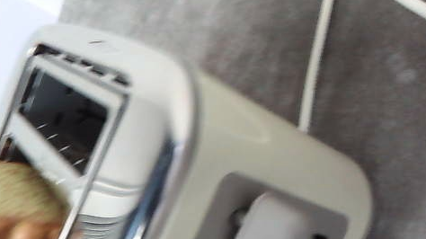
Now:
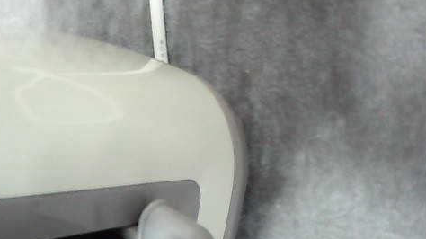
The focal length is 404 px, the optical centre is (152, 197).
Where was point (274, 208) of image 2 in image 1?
out of view
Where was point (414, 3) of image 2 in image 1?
out of view
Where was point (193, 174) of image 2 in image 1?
[345, 213]
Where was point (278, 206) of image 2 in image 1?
out of view
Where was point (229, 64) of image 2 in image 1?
[363, 156]
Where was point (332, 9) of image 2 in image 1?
out of view
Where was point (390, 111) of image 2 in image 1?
out of view
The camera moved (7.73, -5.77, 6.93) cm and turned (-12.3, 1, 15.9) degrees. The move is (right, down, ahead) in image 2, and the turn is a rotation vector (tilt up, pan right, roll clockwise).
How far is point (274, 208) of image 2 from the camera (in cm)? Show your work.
In image 1: out of view, so can't triangulate
Depth ≈ 17.0 cm
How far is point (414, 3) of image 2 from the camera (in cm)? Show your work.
In image 1: out of view, so can't triangulate
Depth ≈ 12.3 cm
